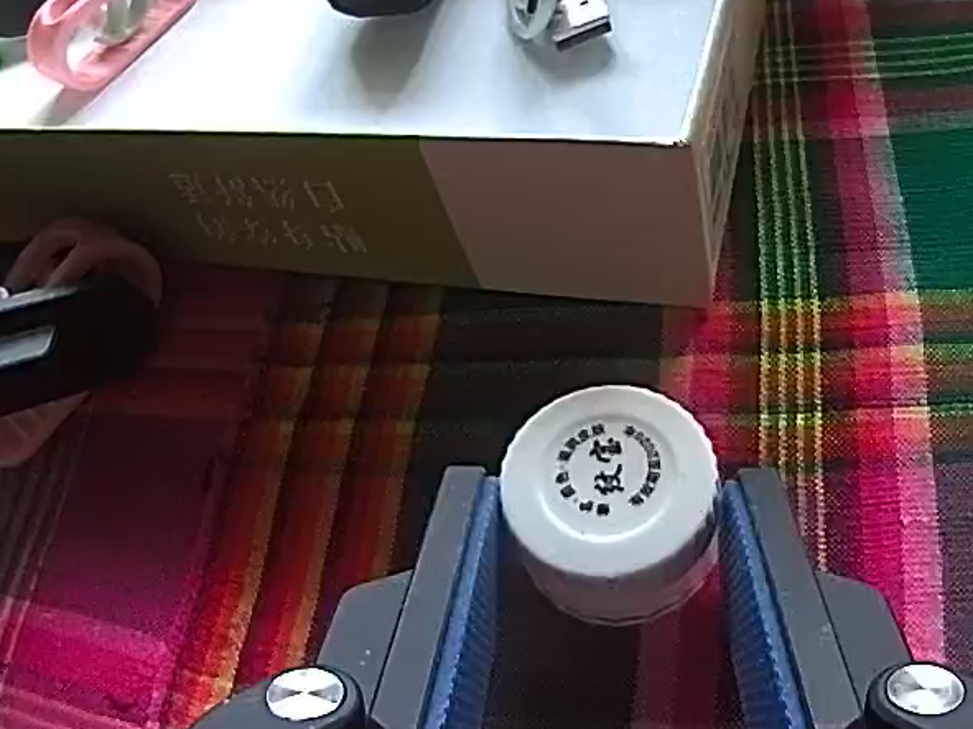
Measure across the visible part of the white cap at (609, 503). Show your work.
Actual span ≈ 3.0 cm
Edges: (609, 385), (609, 624)
Span in the image = 624 - 385 = 239 px
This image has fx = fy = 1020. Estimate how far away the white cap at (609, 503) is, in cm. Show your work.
Distance from the camera = focal length · actual span / span in the image = 1020 · 3.0 / 239 = 12.8 cm
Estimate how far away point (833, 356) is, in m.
0.146
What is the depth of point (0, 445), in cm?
15.4
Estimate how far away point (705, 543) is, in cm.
11.8
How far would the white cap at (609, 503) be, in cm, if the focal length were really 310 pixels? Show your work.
Distance from the camera = focal length · actual span / span in the image = 310 · 3.0 / 239 = 3.9 cm
